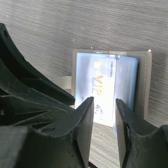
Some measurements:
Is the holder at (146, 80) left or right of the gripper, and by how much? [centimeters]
Best guess: 5.1 centimeters right.
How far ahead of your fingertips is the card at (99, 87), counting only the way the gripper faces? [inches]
Still 1.7 inches.
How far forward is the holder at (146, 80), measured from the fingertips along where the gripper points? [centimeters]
3.7 centimeters from the fingertips.
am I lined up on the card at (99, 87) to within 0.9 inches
no
